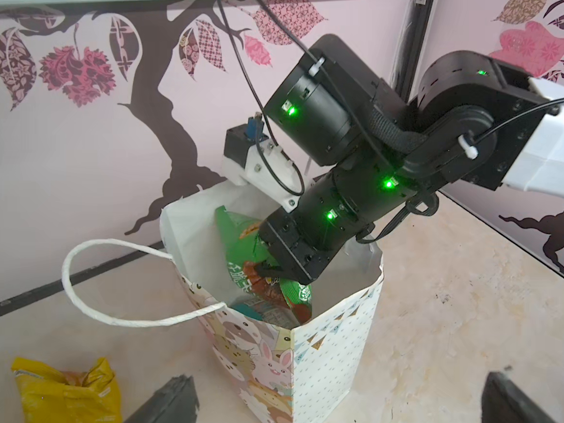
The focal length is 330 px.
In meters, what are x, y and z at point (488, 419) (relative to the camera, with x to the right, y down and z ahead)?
(0.058, 0.055, 0.083)

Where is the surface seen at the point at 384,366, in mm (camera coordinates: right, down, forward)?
(166, 231, 501)

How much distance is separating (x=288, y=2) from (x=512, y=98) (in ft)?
1.822

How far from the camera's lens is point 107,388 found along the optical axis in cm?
42.8

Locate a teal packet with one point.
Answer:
(262, 307)

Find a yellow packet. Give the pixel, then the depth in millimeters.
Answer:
(66,400), 418 millimeters

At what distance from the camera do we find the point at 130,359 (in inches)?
20.86

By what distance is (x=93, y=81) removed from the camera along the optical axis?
53.1 cm

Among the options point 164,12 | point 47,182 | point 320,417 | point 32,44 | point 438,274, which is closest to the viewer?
point 320,417

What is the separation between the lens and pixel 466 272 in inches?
24.57

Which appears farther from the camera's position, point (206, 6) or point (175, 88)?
point (175, 88)

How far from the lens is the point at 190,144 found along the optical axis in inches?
26.44

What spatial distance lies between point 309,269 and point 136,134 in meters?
0.456

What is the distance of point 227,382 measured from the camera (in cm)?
49.8

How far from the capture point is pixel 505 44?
0.629m

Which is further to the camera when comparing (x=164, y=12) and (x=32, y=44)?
(x=164, y=12)

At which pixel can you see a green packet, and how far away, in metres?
[239, 241], 0.367 metres

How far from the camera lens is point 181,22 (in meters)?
0.546

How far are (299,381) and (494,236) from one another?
62.2 centimetres

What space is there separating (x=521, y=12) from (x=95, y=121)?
810mm
